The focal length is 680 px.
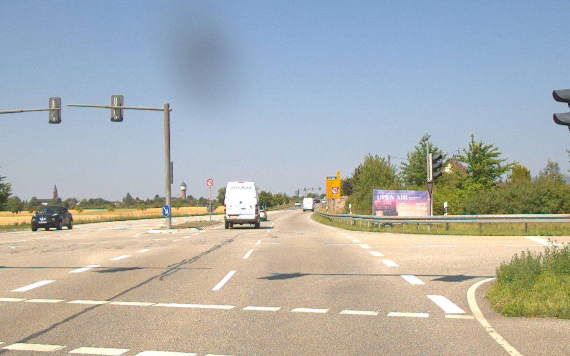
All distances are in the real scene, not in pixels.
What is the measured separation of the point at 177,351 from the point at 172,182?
98.1 feet

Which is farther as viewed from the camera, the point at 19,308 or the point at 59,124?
the point at 59,124

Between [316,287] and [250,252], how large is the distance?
815 centimetres

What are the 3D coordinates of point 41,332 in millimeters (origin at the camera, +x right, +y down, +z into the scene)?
(-2803, 1701, 7934)

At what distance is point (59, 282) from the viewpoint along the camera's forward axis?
12.7 meters

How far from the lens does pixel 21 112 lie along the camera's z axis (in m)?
37.6

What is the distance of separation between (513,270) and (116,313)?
6314 mm

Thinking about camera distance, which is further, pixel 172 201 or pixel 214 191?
pixel 214 191

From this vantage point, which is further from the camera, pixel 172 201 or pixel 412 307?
pixel 172 201

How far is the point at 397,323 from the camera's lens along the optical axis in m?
8.17

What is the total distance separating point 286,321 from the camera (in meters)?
8.36

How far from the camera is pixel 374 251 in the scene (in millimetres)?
18791

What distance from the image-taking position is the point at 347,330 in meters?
7.75

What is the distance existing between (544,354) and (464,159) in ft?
139

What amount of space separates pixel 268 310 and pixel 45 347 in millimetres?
3057

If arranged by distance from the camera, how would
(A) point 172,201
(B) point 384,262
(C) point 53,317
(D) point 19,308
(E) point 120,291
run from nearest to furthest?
(C) point 53,317, (D) point 19,308, (E) point 120,291, (B) point 384,262, (A) point 172,201

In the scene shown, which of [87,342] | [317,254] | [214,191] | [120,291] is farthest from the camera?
[214,191]

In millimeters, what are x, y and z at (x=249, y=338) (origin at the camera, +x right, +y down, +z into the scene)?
(-392, 1674, 7399)

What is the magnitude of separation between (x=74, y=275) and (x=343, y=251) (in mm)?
7765

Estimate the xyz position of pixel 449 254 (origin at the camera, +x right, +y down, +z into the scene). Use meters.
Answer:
(4.37, 1.94, 17.69)

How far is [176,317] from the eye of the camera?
875 cm

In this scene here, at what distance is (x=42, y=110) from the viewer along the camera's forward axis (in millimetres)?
37560

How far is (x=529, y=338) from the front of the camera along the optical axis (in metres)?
7.07
